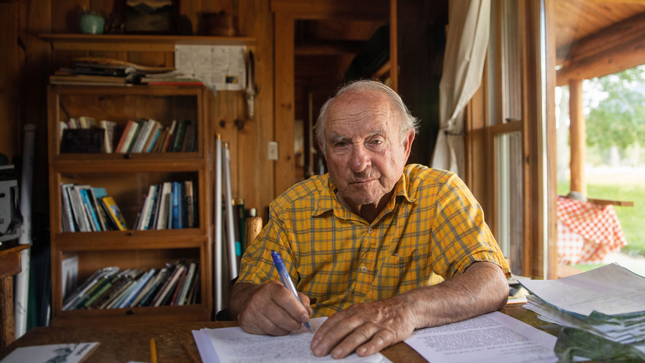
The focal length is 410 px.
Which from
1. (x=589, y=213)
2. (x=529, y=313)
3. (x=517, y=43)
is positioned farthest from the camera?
(x=517, y=43)

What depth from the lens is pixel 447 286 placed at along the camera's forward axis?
85cm

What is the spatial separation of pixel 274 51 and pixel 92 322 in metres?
1.92

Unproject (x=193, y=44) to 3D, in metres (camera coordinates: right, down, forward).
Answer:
(-0.82, -0.87, 2.64)

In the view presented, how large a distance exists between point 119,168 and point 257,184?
834mm

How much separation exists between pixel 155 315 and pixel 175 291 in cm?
16

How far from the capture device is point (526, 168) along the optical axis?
1806 mm

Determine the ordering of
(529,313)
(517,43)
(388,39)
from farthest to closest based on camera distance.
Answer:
1. (388,39)
2. (517,43)
3. (529,313)

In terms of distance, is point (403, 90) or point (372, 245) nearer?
point (372, 245)

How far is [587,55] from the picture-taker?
5.21 feet

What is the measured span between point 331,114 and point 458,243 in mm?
502

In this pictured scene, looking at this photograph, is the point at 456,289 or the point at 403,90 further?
the point at 403,90

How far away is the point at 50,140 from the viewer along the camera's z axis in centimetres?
219

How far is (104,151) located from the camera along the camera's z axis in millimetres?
2275

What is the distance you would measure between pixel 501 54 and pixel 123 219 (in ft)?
7.31

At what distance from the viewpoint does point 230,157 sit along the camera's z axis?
2727 mm

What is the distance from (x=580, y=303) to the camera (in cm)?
75

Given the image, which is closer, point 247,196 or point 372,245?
point 372,245

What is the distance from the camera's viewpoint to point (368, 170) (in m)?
1.16

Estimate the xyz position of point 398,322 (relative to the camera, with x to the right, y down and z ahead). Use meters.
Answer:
(0.13, 0.24, 0.71)

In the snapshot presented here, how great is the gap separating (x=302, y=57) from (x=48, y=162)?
3.54 m

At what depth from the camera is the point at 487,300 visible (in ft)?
2.80

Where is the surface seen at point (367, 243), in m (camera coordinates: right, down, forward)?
(0.13, 0.18, 1.21)
